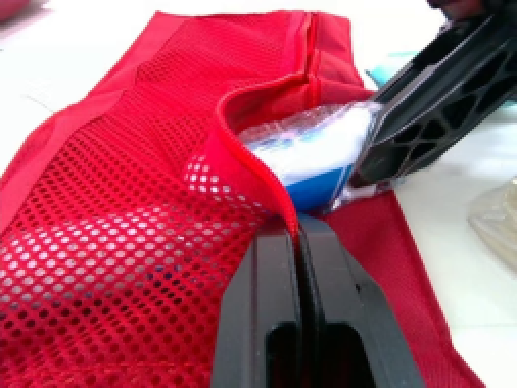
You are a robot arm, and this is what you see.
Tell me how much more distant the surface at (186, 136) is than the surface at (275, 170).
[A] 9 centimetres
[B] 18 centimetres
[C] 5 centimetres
C
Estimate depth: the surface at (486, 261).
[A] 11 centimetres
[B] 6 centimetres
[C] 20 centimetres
A
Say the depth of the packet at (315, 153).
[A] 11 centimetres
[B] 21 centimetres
A
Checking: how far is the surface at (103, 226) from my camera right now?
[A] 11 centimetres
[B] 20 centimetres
A
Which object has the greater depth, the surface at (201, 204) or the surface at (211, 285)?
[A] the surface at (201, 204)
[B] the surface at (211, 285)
A
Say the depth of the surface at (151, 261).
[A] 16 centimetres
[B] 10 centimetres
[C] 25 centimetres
B
